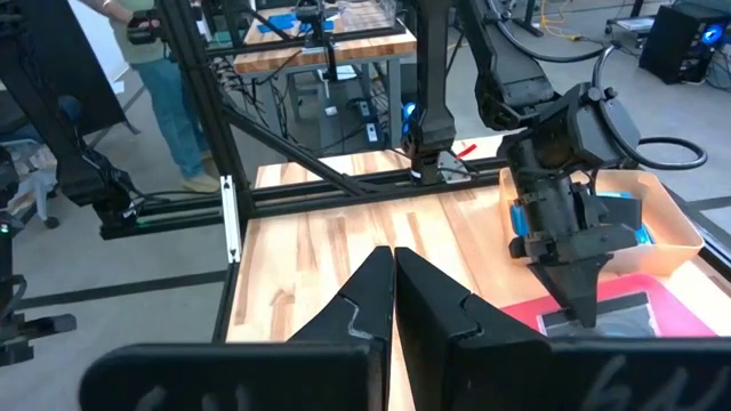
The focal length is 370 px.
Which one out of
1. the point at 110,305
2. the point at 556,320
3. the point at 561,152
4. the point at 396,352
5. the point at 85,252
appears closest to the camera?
the point at 561,152

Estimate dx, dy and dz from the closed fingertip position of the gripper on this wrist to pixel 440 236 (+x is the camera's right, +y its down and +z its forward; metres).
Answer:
(0.122, 0.042, 0.538)

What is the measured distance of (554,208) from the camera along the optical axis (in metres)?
0.383

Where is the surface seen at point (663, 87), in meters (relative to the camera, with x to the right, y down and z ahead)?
(2.309, -0.884, 2.842)

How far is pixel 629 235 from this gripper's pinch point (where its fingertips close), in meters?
0.298

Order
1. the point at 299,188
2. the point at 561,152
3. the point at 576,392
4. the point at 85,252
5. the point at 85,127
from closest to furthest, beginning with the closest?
the point at 576,392 → the point at 561,152 → the point at 299,188 → the point at 85,252 → the point at 85,127

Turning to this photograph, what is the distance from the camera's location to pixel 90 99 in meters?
2.709

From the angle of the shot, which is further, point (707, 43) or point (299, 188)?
point (707, 43)

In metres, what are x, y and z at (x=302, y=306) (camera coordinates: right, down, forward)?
(-0.092, 0.157, 0.558)

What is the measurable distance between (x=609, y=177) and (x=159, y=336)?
5.347 ft

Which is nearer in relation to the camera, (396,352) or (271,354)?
(271,354)

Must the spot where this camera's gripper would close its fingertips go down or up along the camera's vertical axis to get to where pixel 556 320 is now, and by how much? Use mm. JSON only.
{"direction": "down", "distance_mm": 117}

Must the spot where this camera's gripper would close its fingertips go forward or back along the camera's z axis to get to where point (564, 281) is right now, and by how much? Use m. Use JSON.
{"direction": "forward", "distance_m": 0.264}

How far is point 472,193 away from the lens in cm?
73.5

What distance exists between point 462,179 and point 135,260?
1.786 meters

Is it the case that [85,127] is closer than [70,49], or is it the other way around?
[70,49]

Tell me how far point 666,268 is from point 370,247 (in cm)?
44.3

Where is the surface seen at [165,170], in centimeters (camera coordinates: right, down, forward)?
(-132.6, -20.9, 247.7)

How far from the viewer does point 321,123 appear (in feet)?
7.750

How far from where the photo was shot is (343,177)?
2.326 ft

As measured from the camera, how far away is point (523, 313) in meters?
0.458

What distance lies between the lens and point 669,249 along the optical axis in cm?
51.4

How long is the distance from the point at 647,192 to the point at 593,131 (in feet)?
1.366

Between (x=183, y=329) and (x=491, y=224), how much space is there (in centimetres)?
138.0

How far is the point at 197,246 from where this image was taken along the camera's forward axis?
6.276 ft

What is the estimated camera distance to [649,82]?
2916 mm

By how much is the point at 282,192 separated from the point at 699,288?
69.7 cm
